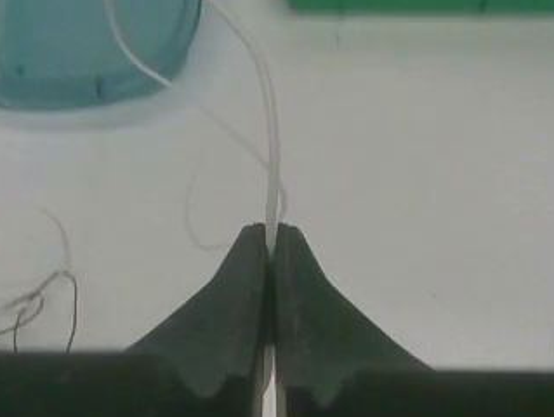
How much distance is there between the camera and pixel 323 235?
0.567 meters

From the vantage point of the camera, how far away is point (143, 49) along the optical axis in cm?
63.3

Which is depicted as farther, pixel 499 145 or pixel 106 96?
pixel 499 145

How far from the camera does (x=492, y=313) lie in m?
0.541

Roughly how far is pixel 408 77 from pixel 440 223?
0.452 feet

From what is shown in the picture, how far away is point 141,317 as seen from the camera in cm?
55.8

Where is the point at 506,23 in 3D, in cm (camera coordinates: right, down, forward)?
(21.3, -17.2, 61.7)

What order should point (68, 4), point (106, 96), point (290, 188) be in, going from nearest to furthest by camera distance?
point (106, 96) → point (290, 188) → point (68, 4)

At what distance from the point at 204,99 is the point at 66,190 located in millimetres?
146

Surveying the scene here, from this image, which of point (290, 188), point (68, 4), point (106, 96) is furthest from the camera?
point (68, 4)

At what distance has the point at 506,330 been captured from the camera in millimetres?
538

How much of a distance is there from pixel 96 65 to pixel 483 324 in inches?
16.15

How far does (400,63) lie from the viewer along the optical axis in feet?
2.005

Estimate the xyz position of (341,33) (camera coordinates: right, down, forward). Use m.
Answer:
(0.060, -0.164, 0.624)

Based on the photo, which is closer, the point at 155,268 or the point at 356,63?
the point at 155,268

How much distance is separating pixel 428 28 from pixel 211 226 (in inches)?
10.68

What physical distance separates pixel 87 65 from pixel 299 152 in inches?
8.57

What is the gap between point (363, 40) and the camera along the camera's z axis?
620mm

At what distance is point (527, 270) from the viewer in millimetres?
550

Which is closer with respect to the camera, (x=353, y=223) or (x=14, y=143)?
(x=353, y=223)

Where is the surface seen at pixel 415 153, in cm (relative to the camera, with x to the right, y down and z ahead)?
(12.0, -4.9, 58.4)

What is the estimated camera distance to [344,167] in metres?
0.585

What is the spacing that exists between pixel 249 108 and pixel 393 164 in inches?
5.41
